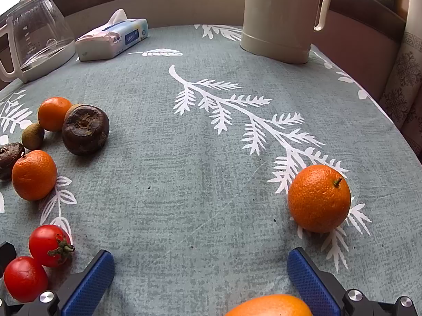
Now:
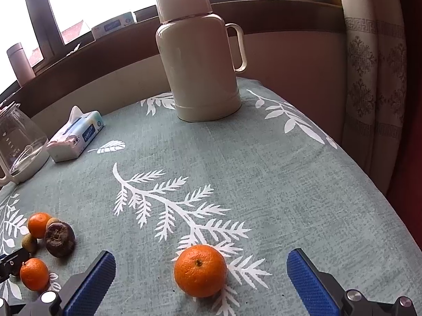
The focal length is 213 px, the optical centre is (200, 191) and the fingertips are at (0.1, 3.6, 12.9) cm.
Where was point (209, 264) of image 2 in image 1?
[345, 188]
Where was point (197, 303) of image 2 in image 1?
[304, 241]
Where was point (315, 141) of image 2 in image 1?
[385, 117]
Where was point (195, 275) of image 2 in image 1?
[334, 198]
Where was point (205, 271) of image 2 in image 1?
[344, 195]
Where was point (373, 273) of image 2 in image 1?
out of view
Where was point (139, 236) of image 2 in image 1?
[218, 144]
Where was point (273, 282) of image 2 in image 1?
[373, 230]
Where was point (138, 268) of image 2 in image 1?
[219, 183]
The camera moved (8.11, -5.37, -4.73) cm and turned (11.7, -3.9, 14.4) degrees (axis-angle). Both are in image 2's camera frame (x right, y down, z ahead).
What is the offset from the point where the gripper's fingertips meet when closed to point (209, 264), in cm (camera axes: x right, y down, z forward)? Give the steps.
In image 1: (345, 188)
Lens distortion: too large to triangulate
Depth by eye ≈ 14.2 cm
Right of the camera ≈ 0.6 cm
Down from the camera ≈ 5.1 cm
From the fingertips = (right, down, depth) − fingertips = (0.6, 5.1, 14.2) − (0.1, 3.6, 12.9) = (0.5, 1.5, 1.3) cm
Would the fingertips close on that exact spot? maybe
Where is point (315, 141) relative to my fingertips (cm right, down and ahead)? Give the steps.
In image 1: (385, 117)
Lens distortion: too large to triangulate
Depth by eye ≈ 23.8 cm
Right of the camera ≈ 14.7 cm
Down from the camera ≈ -6.3 cm
From the fingertips = (right, down, depth) − fingertips = (14.7, -6.3, 23.8) − (0.1, 3.6, 12.9) = (14.6, -9.9, 10.9) cm
Would the fingertips close on that exact spot? no
